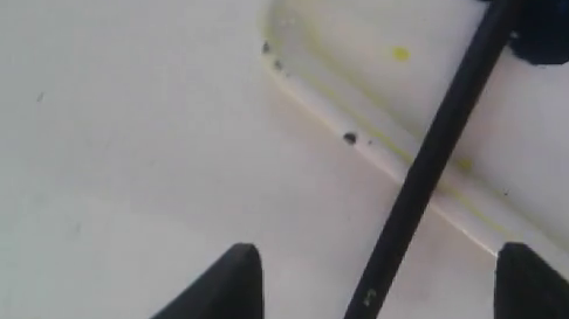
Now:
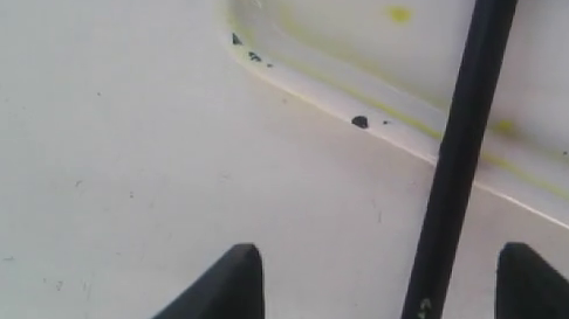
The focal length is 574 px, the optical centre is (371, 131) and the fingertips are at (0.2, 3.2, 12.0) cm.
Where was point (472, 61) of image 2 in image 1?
[451, 103]
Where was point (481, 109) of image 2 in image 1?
[449, 143]
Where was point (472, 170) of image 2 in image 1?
[430, 190]
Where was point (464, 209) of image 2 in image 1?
[416, 224]
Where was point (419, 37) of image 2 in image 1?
[412, 77]
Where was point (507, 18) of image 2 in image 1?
[484, 76]
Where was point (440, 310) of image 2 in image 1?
[382, 300]
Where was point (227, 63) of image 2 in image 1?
[253, 64]
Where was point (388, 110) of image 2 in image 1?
[374, 132]
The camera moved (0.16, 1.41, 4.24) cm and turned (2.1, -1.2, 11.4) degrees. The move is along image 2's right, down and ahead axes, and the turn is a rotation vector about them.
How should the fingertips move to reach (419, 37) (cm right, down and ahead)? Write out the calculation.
Match in image 1: (412, 77)
Lens distortion: small
Without the rotation = (412, 77) rotated by (-2.1, 1.2, -11.4) degrees = (414, 90)
Shift in y = 90 - 37 = 53 px
Pixels from centre = 90 - 131 = -41 px
Depth = (focal length · move down - pixels from centre · move ahead) / shift = (574 · 1.41 - (-41) · 4.24) / 53 = (809.34 - (-173.84)) / 53 = 983.18 / 53 = 18.6 cm
Right of the camera = (x - centre x) · depth / focal length = (419 - 371) · 18.6 / 574 = 1.6 cm
Down from the camera = (y - centre y) · depth / focal length = (37 - 131) · 18.6 / 574 = -3.0 cm
From the fingertips = (right, down, depth) - fingertips = (1.6, -3.0, 18.6) - (0.2, 3.2, 12.0) = (1.4, -6.2, 6.6) cm
Between the fingers? no
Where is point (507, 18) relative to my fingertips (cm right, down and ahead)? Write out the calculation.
Match in image 1: (484, 76)
Lens distortion: small
Without the rotation = (484, 76) rotated by (-2.1, 1.2, -11.4) degrees = (485, 74)
Shift in y = 74 - 18 = 56 px
Pixels from centre = 74 - 131 = -57 px
Depth = (focal length · move down - pixels from centre · move ahead) / shift = (574 · 1.41 - (-57) · 4.24) / 56 = (809.34 - (-241.68)) / 56 = 1051.02 / 56 = 18.8 cm
Right of the camera = (x - centre x) · depth / focal length = (507 - 371) · 18.8 / 574 = 4.5 cm
Down from the camera = (y - centre y) · depth / focal length = (18 - 131) · 18.8 / 574 = -3.7 cm
From the fingertips = (right, down, depth) - fingertips = (4.5, -3.7, 18.8) - (0.2, 3.2, 12.0) = (4.3, -6.9, 6.8) cm
Between the fingers? no
